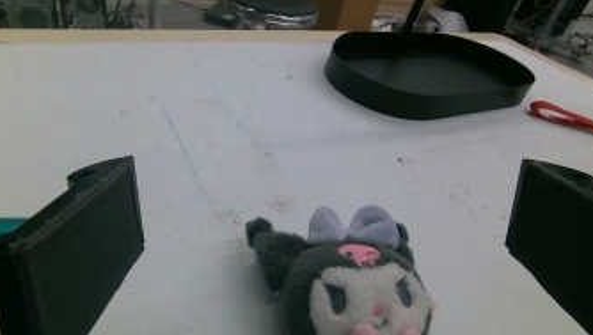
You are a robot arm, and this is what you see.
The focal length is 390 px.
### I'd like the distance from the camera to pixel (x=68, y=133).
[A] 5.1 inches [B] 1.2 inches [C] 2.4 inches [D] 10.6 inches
D

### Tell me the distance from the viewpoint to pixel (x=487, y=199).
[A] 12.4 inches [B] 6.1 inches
A

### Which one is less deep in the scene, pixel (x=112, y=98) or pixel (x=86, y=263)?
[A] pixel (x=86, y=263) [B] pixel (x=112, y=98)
A

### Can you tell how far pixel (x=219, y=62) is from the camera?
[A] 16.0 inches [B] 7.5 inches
A

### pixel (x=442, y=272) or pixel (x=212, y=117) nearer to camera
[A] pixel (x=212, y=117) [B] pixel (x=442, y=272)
B

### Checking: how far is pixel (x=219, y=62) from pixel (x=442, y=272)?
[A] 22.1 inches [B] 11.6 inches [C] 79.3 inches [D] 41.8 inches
B

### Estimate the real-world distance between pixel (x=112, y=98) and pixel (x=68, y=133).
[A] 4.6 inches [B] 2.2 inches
B

